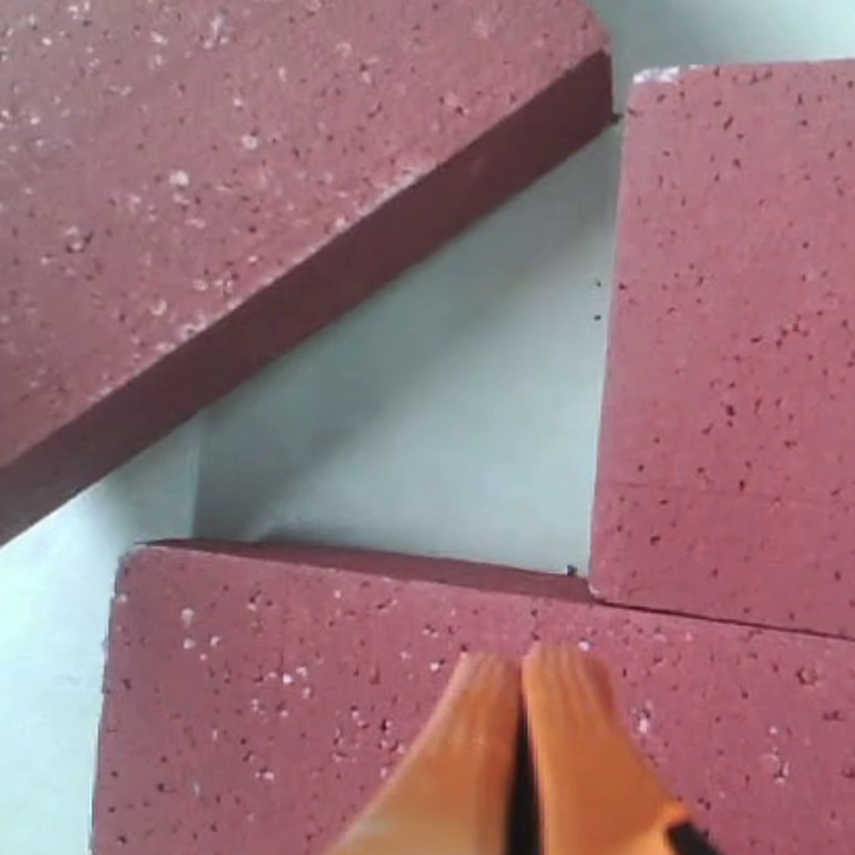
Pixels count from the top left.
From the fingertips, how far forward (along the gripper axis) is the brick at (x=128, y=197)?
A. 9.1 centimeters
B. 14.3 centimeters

B. 14.3 centimeters

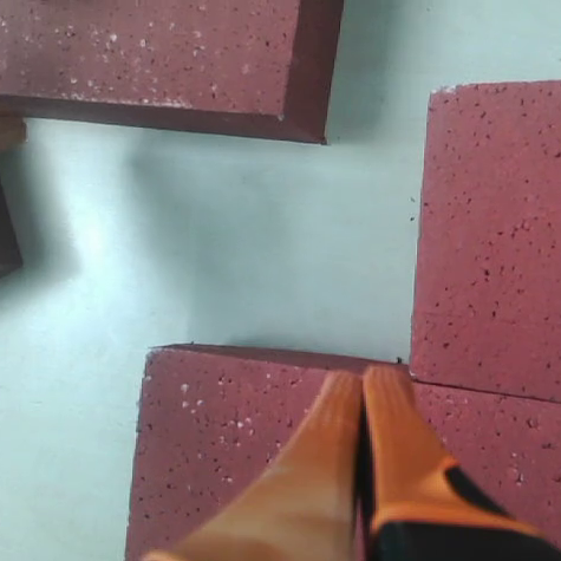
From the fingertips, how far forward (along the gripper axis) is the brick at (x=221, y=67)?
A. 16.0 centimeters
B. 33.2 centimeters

A. 16.0 centimeters

